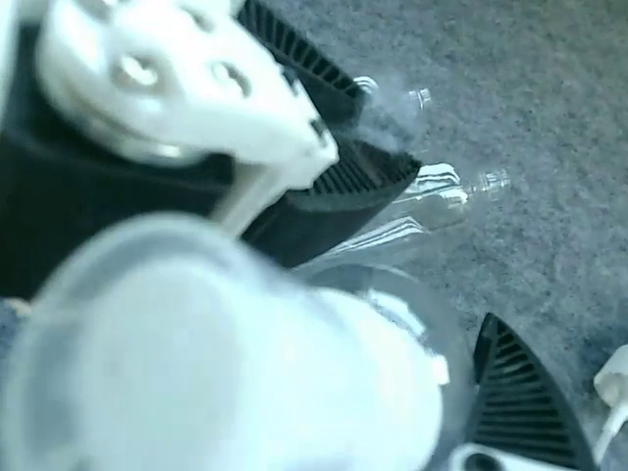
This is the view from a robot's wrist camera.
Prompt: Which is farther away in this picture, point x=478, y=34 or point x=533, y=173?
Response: point x=478, y=34

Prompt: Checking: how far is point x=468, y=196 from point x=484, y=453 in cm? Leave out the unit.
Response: 13.2

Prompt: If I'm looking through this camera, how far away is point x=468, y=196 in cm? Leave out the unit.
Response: 18.9

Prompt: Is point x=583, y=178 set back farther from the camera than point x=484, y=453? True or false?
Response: True

